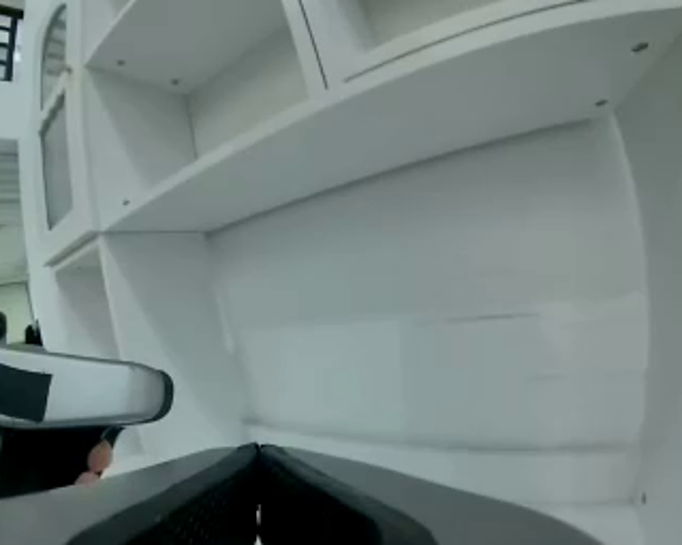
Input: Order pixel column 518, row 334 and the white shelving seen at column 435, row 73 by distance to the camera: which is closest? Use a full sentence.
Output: Of pixel column 518, row 334 and the white shelving seen at column 435, row 73, the shallower in depth is the white shelving seen at column 435, row 73.
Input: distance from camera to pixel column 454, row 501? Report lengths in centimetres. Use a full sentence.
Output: The estimated depth of pixel column 454, row 501 from the camera is 7.2 cm.
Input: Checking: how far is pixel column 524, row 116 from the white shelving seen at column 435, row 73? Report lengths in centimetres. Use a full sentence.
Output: A string stretched from pixel column 524, row 116 to the white shelving seen at column 435, row 73 would measure 17.5 cm.
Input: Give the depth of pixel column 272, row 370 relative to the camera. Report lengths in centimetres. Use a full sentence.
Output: Measured from the camera, pixel column 272, row 370 is 58.9 cm away.
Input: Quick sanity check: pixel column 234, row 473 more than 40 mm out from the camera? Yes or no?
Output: Yes
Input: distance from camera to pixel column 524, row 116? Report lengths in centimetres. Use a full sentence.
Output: Pixel column 524, row 116 has a depth from the camera of 33.1 cm.
